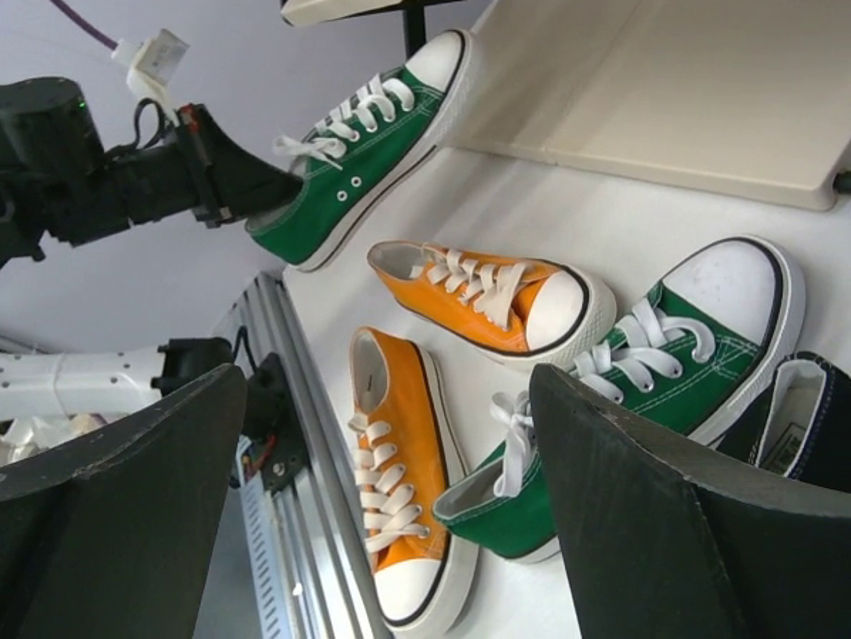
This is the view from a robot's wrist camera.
The orange shoe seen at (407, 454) or the black sneaker seen at (793, 433): which is farther from the fingertips of the gripper?
(a) the orange shoe
(b) the black sneaker
(a) the orange shoe
Is the green sneaker seen at (386, 130) found to the left or right of the black sneaker seen at (793, 433) in this wrist-cam image?
(a) right
(b) left
(b) left
Does moving the green sneaker seen at (386, 130) to where the black sneaker seen at (793, 433) is mean moving it farther from the camera or closer to the camera?
(a) closer
(b) farther
(a) closer
In image coordinates, must the black sneaker seen at (793, 433) move up or down to reach the green sneaker seen at (386, 130)?
(a) down
(b) up
(b) up
